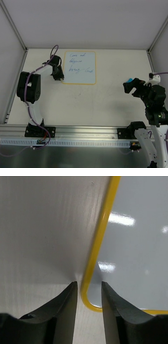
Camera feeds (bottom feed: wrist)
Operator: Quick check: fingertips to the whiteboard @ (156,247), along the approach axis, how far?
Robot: 2.8 centimetres.
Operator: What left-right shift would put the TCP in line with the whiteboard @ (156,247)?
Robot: 6.7 centimetres right.
